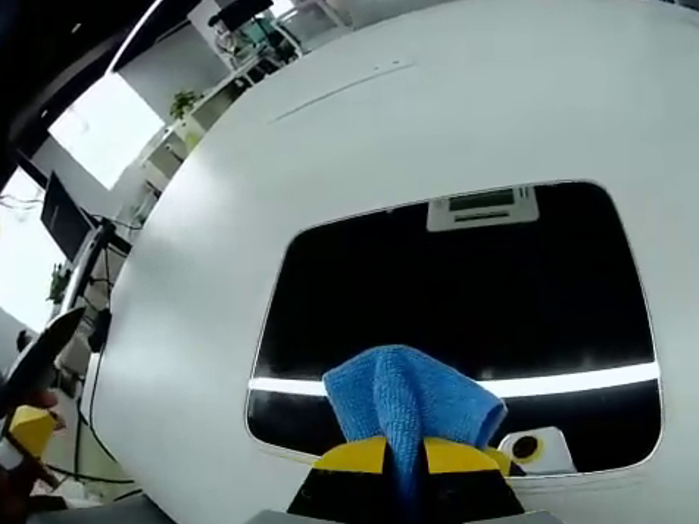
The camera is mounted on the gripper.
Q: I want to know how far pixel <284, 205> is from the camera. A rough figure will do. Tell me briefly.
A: The depth is 12 inches.
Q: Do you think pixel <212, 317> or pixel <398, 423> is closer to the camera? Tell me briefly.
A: Pixel <398, 423> is closer to the camera.
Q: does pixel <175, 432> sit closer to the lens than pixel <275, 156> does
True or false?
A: True
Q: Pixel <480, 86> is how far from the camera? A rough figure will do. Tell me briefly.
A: Pixel <480, 86> sits about 10 inches away.
